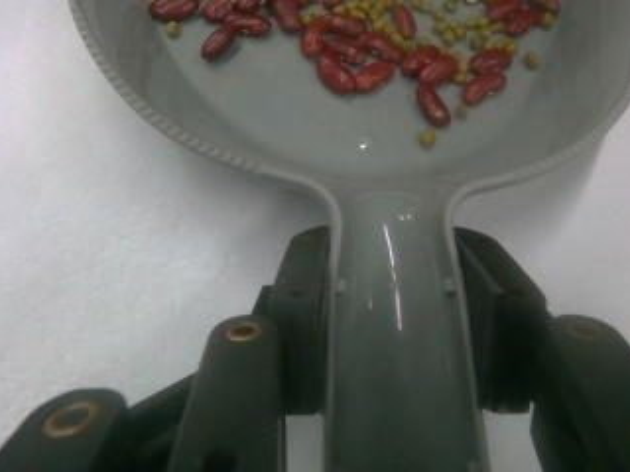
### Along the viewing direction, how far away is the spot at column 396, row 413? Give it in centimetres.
Approximately 7.2 centimetres.

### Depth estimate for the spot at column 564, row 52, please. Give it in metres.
Approximately 0.142 metres.

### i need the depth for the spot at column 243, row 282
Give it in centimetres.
Approximately 12.4 centimetres.

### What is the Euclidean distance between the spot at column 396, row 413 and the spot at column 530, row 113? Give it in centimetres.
Approximately 10.8 centimetres.

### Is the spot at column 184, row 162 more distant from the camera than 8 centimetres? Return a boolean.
True

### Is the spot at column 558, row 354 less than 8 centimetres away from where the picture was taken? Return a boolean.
True

